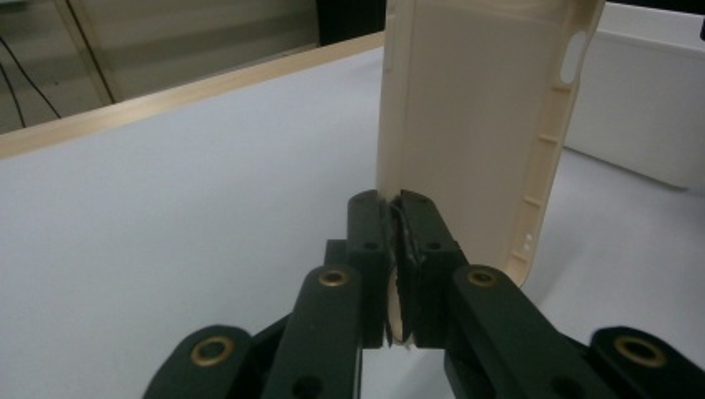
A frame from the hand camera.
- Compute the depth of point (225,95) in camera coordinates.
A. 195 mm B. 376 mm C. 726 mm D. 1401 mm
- B
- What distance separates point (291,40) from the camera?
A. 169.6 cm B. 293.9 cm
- A
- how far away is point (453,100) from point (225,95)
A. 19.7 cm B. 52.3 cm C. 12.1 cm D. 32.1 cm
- D
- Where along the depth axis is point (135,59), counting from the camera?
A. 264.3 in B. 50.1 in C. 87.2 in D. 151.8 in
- B
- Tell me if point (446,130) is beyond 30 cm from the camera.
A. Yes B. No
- B
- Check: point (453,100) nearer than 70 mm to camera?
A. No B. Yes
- A
